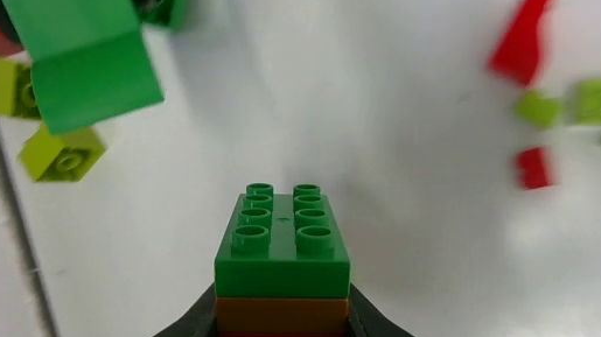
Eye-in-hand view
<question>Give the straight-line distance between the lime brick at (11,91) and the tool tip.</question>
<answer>20.8cm</answer>
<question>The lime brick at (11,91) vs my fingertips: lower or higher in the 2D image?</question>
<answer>higher</answer>
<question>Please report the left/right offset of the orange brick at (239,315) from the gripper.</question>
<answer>left: 1.0cm</answer>
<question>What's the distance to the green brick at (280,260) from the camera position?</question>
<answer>10.5cm</answer>
